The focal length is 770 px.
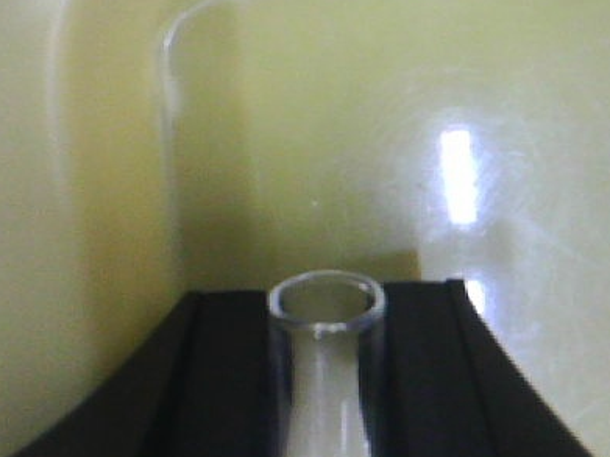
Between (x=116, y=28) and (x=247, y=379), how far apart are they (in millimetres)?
53

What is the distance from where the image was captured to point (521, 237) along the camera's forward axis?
0.141 metres

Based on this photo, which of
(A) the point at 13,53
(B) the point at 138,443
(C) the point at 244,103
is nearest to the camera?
(B) the point at 138,443

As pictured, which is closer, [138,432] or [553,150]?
[138,432]

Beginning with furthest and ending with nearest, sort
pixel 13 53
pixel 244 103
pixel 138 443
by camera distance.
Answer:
pixel 244 103 > pixel 13 53 > pixel 138 443

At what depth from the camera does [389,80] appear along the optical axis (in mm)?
133

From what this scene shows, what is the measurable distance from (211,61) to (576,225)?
72 millimetres

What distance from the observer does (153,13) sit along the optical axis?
0.118 metres

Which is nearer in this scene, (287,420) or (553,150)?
(287,420)

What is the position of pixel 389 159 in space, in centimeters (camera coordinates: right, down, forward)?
(1.5, -1.2, 13.5)

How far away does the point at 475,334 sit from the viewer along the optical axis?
3.83 inches

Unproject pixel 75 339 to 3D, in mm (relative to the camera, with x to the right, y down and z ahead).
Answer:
(-31, 15, 107)

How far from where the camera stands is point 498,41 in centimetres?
13.4

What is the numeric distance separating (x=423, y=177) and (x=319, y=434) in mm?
47

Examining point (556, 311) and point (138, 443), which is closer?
point (138, 443)

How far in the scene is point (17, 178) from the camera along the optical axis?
100mm

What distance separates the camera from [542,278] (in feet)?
0.468

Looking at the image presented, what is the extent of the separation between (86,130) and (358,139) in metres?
0.049

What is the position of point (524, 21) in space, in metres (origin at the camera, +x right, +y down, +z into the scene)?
(0.039, -0.037, 0.133)

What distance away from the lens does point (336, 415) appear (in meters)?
0.118

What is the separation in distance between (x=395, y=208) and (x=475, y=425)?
59 mm

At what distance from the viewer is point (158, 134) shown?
12.4 centimetres

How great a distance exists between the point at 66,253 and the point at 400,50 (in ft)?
0.216
